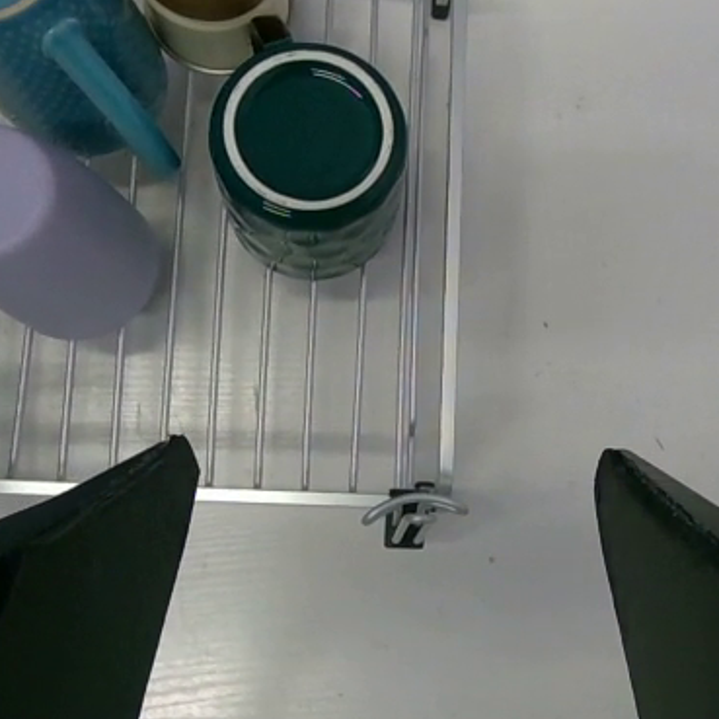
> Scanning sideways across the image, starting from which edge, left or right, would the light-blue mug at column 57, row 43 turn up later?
right
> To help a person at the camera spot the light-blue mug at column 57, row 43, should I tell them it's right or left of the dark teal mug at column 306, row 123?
left
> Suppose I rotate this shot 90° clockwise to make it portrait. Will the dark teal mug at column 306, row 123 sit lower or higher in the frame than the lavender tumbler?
lower
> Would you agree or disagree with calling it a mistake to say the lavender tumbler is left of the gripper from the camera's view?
disagree
